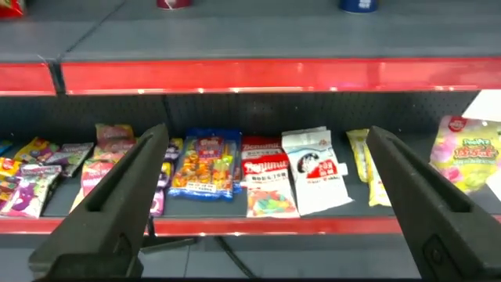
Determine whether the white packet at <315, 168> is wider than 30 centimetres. No
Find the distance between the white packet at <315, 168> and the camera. 0.664 metres
